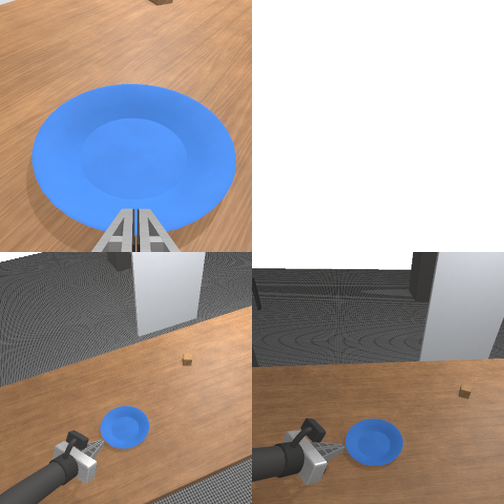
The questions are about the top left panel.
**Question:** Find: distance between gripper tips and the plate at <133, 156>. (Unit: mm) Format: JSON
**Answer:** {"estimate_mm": 136}

